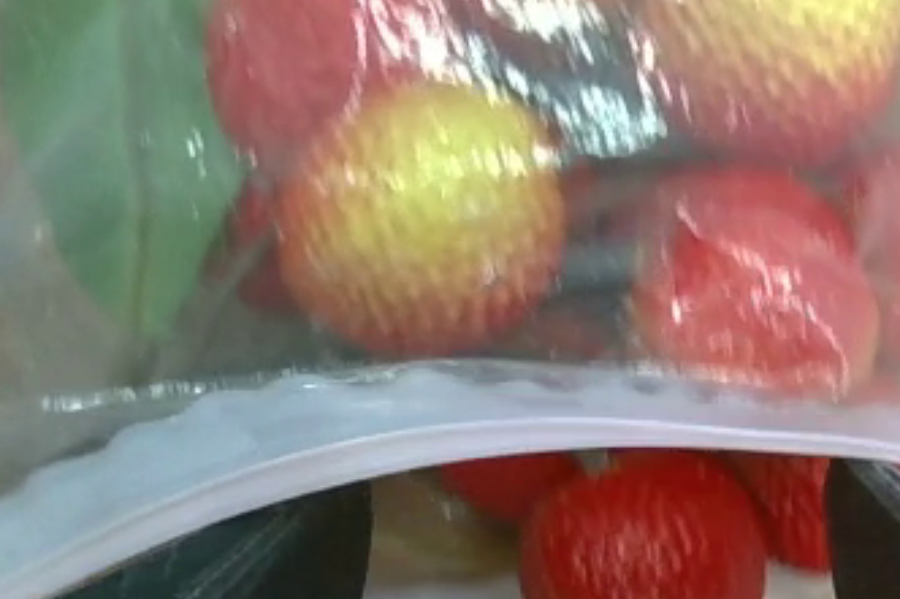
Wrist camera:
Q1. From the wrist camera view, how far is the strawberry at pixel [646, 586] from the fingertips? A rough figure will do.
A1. 2 cm.

